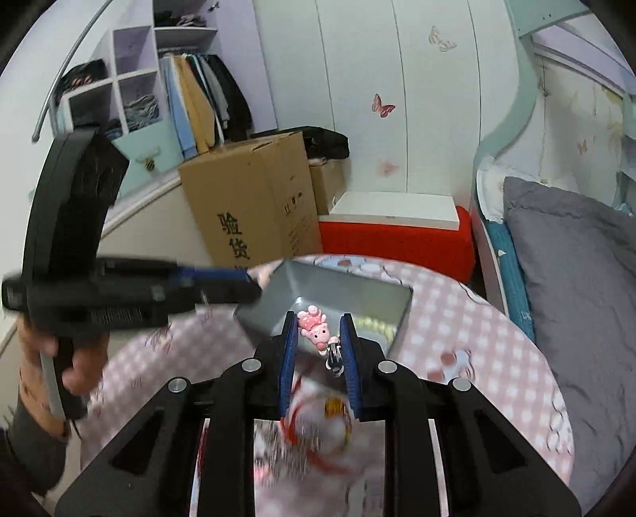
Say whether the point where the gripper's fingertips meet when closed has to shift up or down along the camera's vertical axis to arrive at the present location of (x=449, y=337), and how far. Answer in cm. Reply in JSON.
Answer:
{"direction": "down", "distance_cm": 4.8}

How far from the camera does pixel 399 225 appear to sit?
108.0 centimetres

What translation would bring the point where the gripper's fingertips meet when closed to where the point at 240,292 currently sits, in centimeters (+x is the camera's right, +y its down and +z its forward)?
(-4.9, -1.6, 1.7)

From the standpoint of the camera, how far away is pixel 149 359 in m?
0.252

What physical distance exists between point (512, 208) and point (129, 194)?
1.564 metres

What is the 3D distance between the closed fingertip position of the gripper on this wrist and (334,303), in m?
0.150

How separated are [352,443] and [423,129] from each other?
129.2 cm

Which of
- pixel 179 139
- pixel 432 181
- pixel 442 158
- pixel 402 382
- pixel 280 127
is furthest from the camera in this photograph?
pixel 280 127

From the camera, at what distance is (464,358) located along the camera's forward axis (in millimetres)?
201

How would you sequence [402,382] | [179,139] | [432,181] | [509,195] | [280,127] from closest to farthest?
[402,382] → [509,195] → [179,139] → [432,181] → [280,127]

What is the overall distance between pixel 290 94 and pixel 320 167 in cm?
54.5

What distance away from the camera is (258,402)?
0.214ft

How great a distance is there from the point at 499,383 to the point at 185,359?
1.142ft

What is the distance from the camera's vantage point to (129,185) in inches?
29.61

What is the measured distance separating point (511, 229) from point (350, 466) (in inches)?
38.38

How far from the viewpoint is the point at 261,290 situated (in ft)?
0.522

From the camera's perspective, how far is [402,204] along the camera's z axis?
1173mm

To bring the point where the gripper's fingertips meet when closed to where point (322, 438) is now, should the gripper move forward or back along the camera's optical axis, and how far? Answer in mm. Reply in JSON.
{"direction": "forward", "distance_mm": 39}

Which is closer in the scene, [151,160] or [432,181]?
[151,160]

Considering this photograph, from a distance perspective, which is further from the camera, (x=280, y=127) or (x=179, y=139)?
(x=280, y=127)

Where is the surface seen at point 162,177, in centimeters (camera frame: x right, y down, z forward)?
(-68.3, -35.8, 89.1)

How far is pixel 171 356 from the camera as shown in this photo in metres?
0.255

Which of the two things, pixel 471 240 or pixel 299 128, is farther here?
pixel 299 128

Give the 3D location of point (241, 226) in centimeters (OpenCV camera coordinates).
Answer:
(-28.5, -12.3, 89.5)

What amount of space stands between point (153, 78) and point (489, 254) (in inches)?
65.31

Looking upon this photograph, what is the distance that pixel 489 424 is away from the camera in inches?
1.79

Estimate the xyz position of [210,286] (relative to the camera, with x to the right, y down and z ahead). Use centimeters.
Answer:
(-6.2, 1.6, 13.3)
